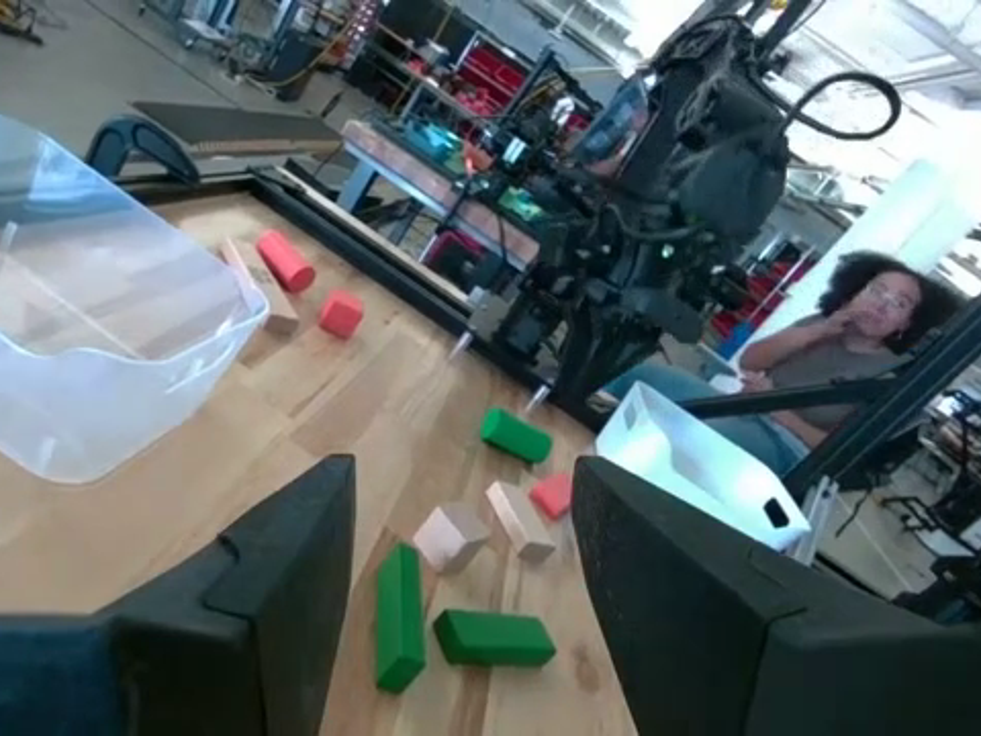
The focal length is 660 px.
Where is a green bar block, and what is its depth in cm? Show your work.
Pixel: (485, 640)
Opposite edges: (492, 664), (496, 613)
Size in the image = sqrt((496 - 492)^2 + (664 - 613)^2) = 51 px
True size: about 2.7 cm
Distance from the camera = focal length * true size / size in the image = 660 * 2.7 / 51 = 34.9 cm
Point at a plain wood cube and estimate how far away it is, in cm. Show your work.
Pixel: (448, 538)
Opposite edges: (429, 563), (471, 512)
Size in the image = sqrt((471 - 429)^2 + (563 - 512)^2) = 66 px
True size: about 4.0 cm
Distance from the camera = focal length * true size / size in the image = 660 * 4.0 / 66 = 40.0 cm
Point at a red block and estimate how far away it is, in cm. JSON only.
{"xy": [344, 309], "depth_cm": 60.3}
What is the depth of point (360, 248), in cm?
79.4
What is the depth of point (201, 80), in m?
4.904
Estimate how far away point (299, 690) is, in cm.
7.1
